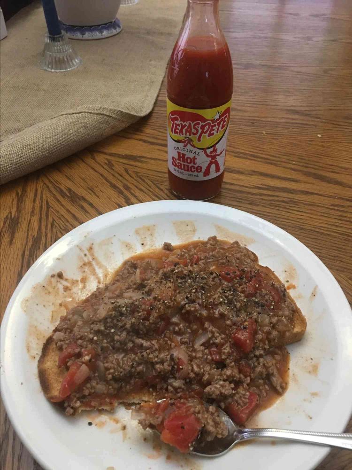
Operator: Roughly how far is the minced beef at x=183, y=329 from the slice of toast at x=57, y=372 in the actual scene? Reply in plain English.
Robot: The estimated distance from the slice of toast at x=57, y=372 to the minced beef at x=183, y=329 is 3.8 inches.
Operator: Tell me how far into the scene the diced tomato chunk at x=180, y=430 sits, measured from the camera. Reply in plain English.
Robot: Relative to the camera, the diced tomato chunk at x=180, y=430 sits at a depth of 12.3 inches.
Operator: What depth does the camera see the glass candlestick holder at x=58, y=54 at? Reply in plain English.
Robot: From the viewpoint of this photo, the glass candlestick holder at x=58, y=54 is 27.3 inches away.
Operator: Work out how far the surface at x=187, y=372 is from the red hot sauce liquid at x=199, y=92. Reply in plain English.
Robot: A straight line from the surface at x=187, y=372 to the red hot sauce liquid at x=199, y=92 would be 8.9 inches long.
Operator: The red hot sauce liquid or the surface at x=187, y=372, farther from camera? Reply in plain English.
Robot: Of the red hot sauce liquid and the surface at x=187, y=372, the one with the larger depth is the red hot sauce liquid.
Operator: From the viewpoint of this shot, is the minced beef under 20 inches away? (Y/N)
Robot: Y
